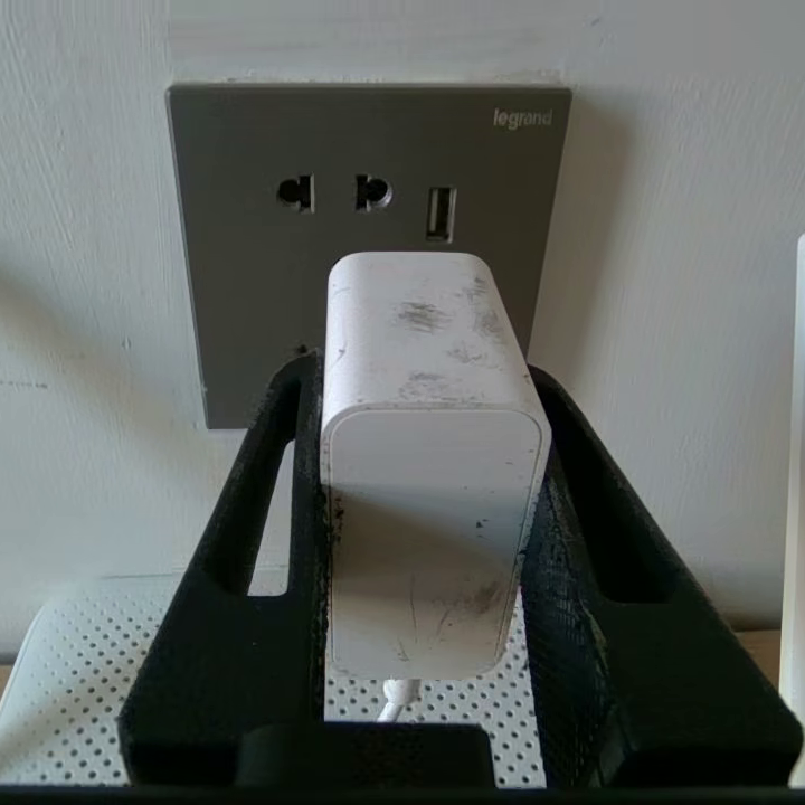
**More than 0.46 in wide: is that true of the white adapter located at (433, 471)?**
Yes.

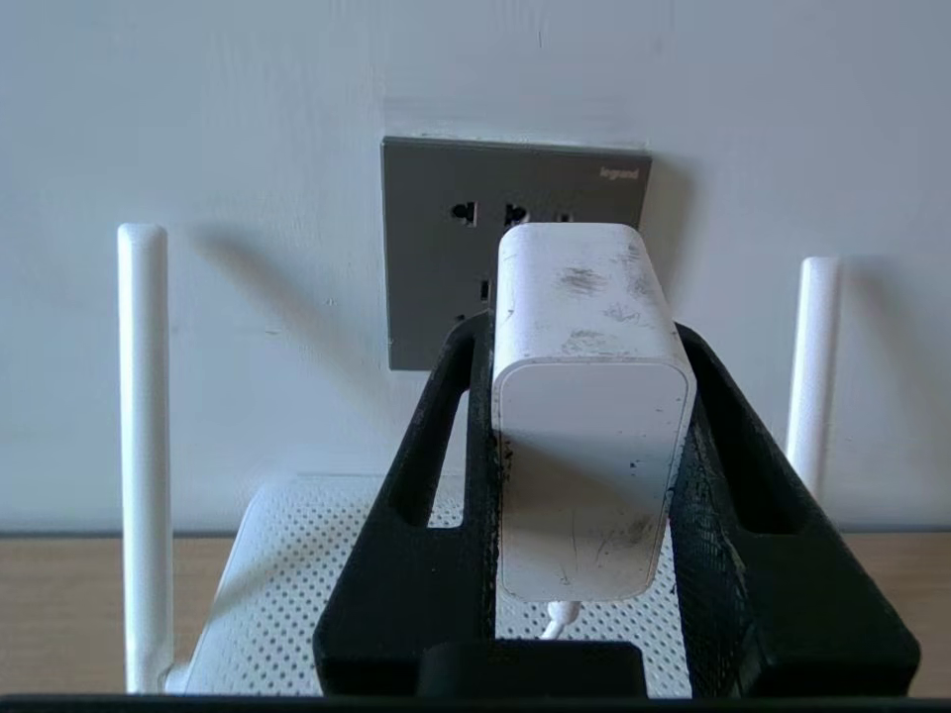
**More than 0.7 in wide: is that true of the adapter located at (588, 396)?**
Yes.

